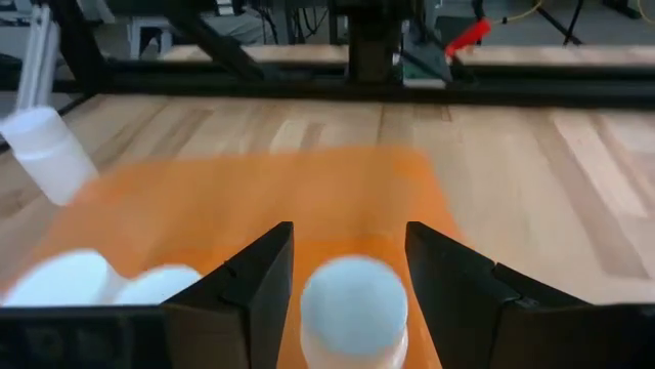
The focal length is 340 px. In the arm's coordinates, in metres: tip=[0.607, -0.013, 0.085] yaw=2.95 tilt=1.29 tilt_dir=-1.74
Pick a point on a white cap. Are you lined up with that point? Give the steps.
White cap: at (33, 128)
Spot straight below the gripper: (358, 270)
Gap right in the picture ≈ -0.216 m
Gap up in the picture ≈ 0.131 m
Picture right, in the arm's axes = (cos(yaw), sin(yaw)) = (cos(2.95), sin(2.95)) = (-0.982, 0.190)
Picture up, in the arm's axes = (-sin(yaw), cos(yaw)) = (-0.190, -0.982)
Move = gap right × picture right + gap up × picture up = -0.216 × (-0.982, 0.190) + 0.131 × (-0.190, -0.982) = (0.187, -0.170) m
New position = tip + move = (0.607, -0.013) + (0.187, -0.170) = (0.794, -0.183) m
Length of the move = √(0.187² + (-0.170)²) = 0.253 m
Lined up (within 0.02 m)? 0.253 ≥ 0.02, so no
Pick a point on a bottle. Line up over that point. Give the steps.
Bottle: at (51, 155)
Spot straight below the gripper: (358, 270)
Gap right in the picture ≈ -0.214 m
Gap up in the picture ≈ 0.130 m
Picture right, in the arm's axes = (cos(yaw), sin(yaw)) = (cos(2.95), sin(2.95)) = (-0.982, 0.190)
Picture up, in the arm's axes = (-sin(yaw), cos(yaw)) = (-0.190, -0.982)
Move = gap right × picture right + gap up × picture up = -0.214 × (-0.982, 0.190) + 0.130 × (-0.190, -0.982) = (0.185, -0.168) m
New position = tip + move = (0.607, -0.013) + (0.185, -0.168) = (0.792, -0.181) m
Length of the move = √(0.185² + (-0.168)²) = 0.250 m
Lined up before moving (within 0.02 m)? 0.250 ≥ 0.02, so no
